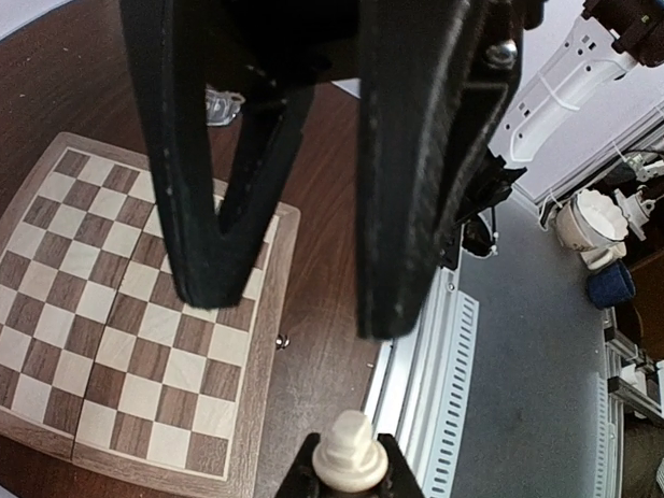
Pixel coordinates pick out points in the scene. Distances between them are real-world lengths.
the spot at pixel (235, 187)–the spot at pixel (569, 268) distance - 73 cm.
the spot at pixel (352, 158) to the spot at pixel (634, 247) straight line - 298 cm.
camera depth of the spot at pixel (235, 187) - 9 cm.
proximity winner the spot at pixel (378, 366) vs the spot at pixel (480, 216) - The spot at pixel (378, 366).
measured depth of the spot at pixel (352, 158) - 50 cm.
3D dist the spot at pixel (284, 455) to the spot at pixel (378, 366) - 13 cm.
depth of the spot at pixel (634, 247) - 224 cm.
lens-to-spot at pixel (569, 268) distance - 62 cm.
